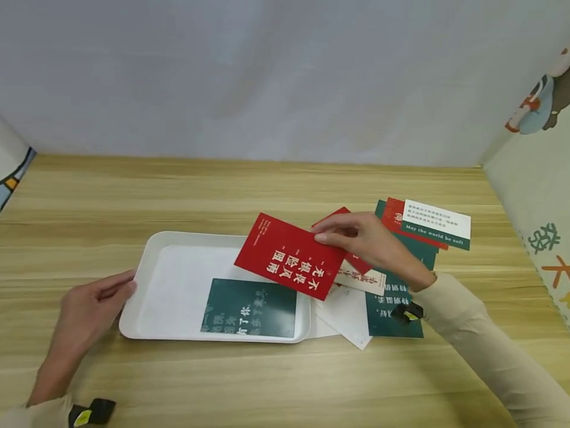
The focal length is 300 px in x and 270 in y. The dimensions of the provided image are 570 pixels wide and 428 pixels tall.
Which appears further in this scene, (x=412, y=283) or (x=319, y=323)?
(x=319, y=323)

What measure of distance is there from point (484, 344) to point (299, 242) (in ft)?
0.863

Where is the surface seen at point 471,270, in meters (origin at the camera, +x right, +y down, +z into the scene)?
(0.362, 0.121, 0.564)

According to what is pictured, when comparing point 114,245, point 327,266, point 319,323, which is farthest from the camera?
point 114,245

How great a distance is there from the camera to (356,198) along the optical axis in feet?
2.138

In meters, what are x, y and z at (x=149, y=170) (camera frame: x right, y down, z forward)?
(-0.282, -0.101, 0.653)

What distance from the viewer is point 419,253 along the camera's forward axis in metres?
0.573

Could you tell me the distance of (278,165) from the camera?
69.2 centimetres

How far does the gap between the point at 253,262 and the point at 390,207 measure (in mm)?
347

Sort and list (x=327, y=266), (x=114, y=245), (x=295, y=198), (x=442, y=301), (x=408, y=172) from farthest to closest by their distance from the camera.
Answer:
(x=408, y=172), (x=295, y=198), (x=114, y=245), (x=327, y=266), (x=442, y=301)

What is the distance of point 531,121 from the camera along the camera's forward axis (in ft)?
1.941

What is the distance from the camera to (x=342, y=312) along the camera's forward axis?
0.498m

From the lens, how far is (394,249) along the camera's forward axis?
0.375 m

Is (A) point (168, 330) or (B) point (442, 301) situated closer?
(B) point (442, 301)

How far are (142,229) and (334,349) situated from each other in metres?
0.404

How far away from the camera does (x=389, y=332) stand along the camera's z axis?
483 millimetres

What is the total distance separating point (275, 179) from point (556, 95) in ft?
1.882

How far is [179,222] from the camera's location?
1.906ft

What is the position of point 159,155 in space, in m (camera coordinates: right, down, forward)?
(-0.275, -0.143, 0.684)

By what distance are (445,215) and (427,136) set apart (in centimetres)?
21.2

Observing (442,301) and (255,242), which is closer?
(442,301)

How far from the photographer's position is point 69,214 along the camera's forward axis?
57.9cm

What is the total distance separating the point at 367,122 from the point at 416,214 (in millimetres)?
249
